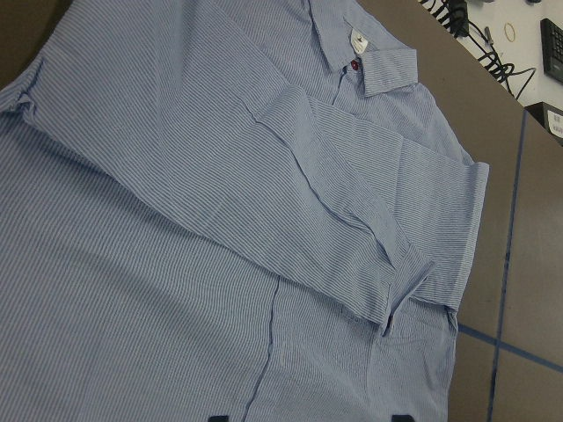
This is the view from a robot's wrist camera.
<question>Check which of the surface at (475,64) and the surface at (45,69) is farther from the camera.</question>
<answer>the surface at (475,64)</answer>
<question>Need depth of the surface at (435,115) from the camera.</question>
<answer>approx. 54.2 centimeters</answer>
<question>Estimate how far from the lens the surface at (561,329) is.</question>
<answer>approx. 70.4 centimeters</answer>
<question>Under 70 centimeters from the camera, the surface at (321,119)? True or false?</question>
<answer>true</answer>
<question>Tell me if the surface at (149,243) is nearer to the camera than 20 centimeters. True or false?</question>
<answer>false</answer>
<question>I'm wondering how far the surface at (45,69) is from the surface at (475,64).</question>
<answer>approx. 59.1 centimeters</answer>
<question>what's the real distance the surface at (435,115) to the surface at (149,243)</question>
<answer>approx. 40.9 centimeters</answer>
